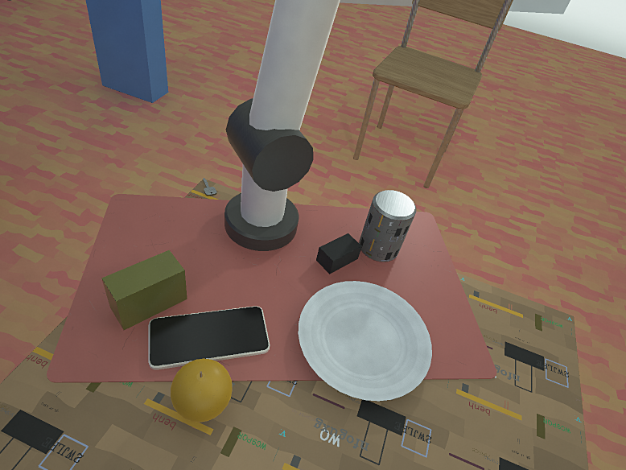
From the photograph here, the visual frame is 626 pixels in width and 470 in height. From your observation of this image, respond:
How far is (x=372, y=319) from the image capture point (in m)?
0.676

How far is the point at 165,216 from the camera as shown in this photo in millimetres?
769

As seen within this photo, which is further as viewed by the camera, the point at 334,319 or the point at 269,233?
the point at 269,233

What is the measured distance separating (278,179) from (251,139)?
72 millimetres

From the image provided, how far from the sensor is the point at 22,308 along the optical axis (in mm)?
1355

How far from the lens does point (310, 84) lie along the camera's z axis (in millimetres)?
584

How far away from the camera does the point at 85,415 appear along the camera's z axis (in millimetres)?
520

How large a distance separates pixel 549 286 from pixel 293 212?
1.447 metres

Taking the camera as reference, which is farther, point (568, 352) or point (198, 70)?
point (198, 70)

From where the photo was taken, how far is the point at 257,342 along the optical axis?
61.2 cm

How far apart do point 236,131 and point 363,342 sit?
1.193 ft

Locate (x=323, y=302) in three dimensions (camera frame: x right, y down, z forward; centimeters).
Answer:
(1.7, 10.4, 67.3)

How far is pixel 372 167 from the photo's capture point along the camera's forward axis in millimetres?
2188

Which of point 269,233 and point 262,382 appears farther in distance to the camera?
point 269,233

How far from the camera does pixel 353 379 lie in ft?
1.947

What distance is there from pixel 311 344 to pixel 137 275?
25.8cm

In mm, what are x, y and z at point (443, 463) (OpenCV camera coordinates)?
(163, 285, 545)
